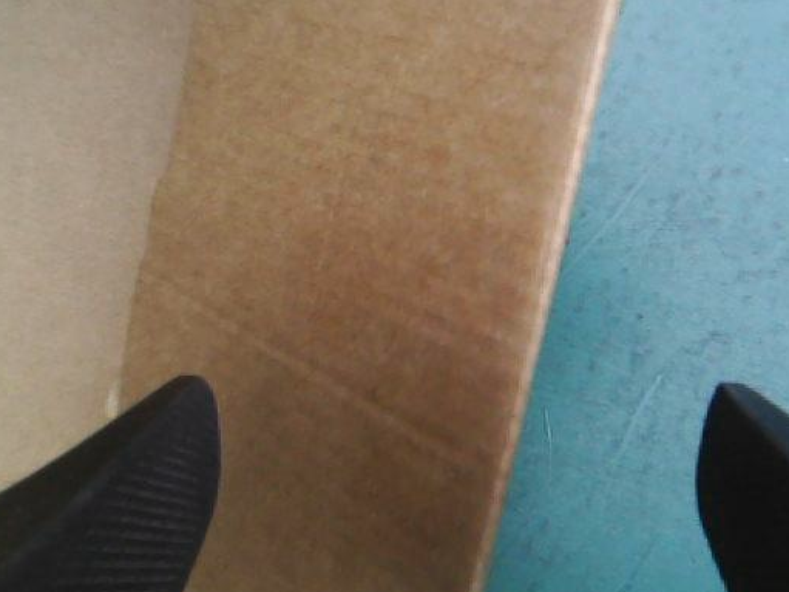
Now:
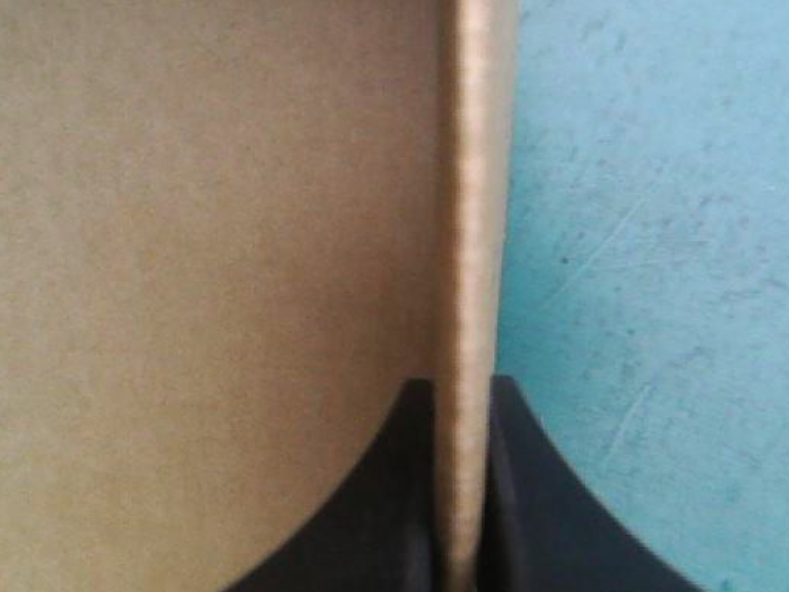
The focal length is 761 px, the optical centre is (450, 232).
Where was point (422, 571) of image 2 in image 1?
on the gripper
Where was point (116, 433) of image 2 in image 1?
hidden
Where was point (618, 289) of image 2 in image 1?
[625, 272]
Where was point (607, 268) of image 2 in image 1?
[612, 249]
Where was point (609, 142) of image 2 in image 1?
[611, 115]
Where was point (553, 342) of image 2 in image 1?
[556, 330]
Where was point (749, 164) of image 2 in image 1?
[762, 134]
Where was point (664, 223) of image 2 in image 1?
[673, 199]
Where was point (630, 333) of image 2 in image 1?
[639, 318]
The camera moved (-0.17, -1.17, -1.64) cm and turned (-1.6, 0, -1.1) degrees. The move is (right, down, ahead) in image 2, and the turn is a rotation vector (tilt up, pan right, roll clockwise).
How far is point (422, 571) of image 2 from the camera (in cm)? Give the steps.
Same point in image 1: it moves with the camera, so can't triangulate
Depth ≈ 7.1 cm
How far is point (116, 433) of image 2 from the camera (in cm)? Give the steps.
Same point in image 1: hidden, so can't triangulate
Depth ≈ 18.9 cm
